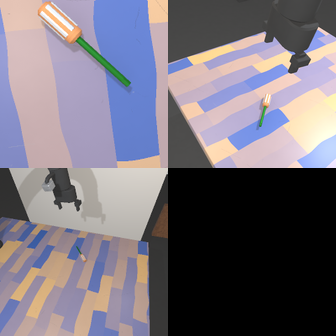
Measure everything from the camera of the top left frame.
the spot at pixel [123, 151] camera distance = 44 centimetres
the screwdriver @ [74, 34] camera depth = 39 centimetres
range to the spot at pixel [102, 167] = 45 centimetres
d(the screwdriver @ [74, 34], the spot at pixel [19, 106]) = 12 centimetres
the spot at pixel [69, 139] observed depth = 45 centimetres
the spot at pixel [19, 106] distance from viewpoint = 45 centimetres
